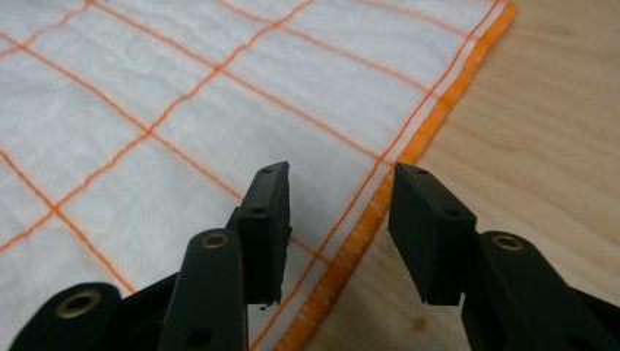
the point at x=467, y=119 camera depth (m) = 0.14
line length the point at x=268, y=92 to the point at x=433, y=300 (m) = 0.11
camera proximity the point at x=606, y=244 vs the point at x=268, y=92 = point at x=606, y=244
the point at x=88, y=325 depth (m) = 0.05
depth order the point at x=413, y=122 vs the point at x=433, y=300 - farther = point at x=413, y=122
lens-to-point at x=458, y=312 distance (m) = 0.10
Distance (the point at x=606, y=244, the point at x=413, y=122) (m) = 0.08
